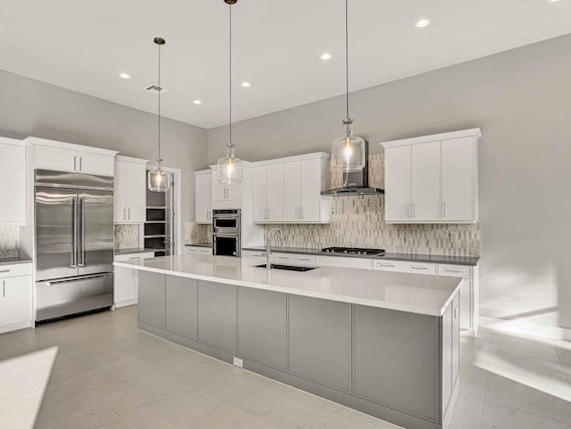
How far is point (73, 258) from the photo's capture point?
4.66m

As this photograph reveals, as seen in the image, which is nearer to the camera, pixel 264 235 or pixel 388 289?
pixel 388 289

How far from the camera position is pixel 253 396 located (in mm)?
2598

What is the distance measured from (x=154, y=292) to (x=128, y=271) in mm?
1634

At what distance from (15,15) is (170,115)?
3.17 metres

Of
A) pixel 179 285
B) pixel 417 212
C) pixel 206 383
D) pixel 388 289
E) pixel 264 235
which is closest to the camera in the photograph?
pixel 388 289

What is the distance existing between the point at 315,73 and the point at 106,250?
3.98m

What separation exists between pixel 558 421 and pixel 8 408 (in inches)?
151

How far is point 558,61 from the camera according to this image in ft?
12.7

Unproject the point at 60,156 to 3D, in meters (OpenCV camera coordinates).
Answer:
(-3.04, -0.79, 4.54)

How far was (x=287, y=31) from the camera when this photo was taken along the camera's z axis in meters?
3.64

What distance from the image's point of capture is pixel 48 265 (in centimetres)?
443

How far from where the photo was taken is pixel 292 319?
2741mm

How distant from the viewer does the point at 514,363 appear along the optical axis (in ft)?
10.6

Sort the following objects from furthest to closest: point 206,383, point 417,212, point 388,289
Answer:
point 417,212 → point 206,383 → point 388,289

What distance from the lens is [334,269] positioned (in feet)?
10.7

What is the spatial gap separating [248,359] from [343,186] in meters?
3.02

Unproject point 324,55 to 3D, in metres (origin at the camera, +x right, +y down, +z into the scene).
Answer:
(0.48, -1.95, 4.18)

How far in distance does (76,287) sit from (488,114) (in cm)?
591

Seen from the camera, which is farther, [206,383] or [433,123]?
[433,123]

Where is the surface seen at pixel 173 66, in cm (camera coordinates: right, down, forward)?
(-147, -193, 442)

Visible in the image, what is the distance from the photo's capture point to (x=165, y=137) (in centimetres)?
649

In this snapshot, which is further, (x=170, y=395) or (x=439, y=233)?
(x=439, y=233)
